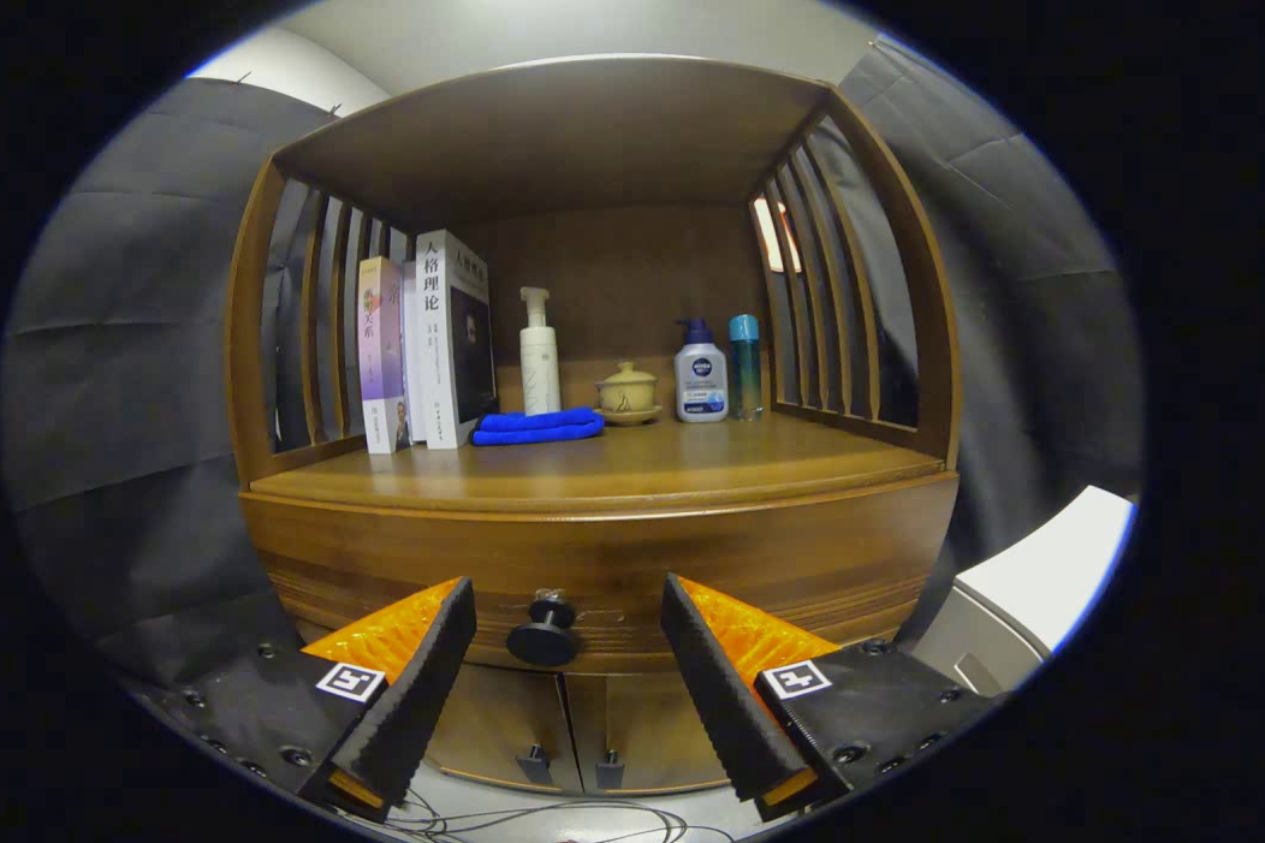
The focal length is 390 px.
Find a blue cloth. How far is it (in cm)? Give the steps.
Location: (498, 422)
Opposite edges: (478, 425), (599, 415)
Span in the image = √((599 − 478)² + (425 − 415)²) = 121 px
Physical span ≈ 12.9 cm
Distance = focal length × physical span ÷ span in the image = 390 × 12.9 ÷ 121 = 41.6 cm
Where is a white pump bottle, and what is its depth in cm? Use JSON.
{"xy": [541, 356], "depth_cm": 45.6}
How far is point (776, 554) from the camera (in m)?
0.198
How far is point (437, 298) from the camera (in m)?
0.376
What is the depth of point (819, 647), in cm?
7.7
